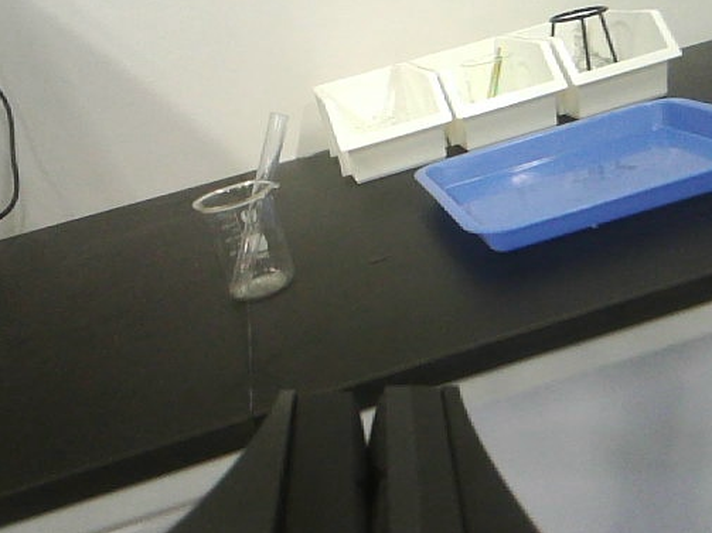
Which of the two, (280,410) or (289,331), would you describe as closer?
(280,410)

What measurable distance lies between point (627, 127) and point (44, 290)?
719 mm

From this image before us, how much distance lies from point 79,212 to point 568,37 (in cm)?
81.2

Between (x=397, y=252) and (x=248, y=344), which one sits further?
(x=397, y=252)

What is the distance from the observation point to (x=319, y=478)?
0.310 feet

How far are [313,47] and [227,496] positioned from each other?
1.103 m

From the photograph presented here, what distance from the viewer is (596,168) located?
74.9 centimetres

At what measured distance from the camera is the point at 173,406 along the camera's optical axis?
52.1 cm

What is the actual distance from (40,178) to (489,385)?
900 millimetres

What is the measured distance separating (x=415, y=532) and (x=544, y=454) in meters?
0.965

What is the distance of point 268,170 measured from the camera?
25.67 inches

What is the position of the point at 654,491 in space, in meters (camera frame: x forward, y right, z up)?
(1.034, 0.443, -0.334)

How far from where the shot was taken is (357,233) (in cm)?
75.5

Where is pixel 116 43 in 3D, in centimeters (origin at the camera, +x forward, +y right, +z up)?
(108.0, -36.9, 34.6)

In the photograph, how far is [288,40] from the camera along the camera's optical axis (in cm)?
111.0

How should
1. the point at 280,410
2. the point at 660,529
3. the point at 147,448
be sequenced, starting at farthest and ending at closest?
the point at 660,529 → the point at 147,448 → the point at 280,410

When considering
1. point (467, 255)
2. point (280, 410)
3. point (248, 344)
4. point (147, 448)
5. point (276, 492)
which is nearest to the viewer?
point (276, 492)

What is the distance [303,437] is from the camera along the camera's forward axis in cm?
10.4

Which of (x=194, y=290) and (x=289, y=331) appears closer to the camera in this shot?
(x=289, y=331)

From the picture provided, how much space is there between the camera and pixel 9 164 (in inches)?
43.96

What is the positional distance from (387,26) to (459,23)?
121mm

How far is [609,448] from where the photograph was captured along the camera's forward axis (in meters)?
0.996

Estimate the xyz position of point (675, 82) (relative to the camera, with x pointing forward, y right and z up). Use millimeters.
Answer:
(1000, 464, 267)
